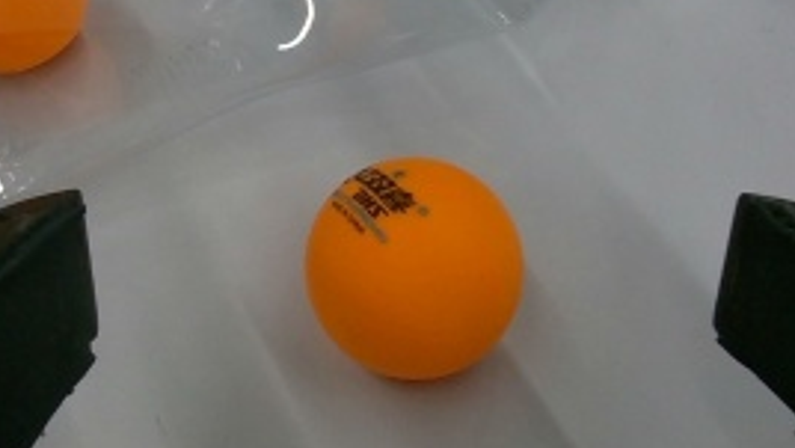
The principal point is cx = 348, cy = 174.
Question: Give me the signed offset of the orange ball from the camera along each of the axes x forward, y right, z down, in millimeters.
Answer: [102, 10, 15]

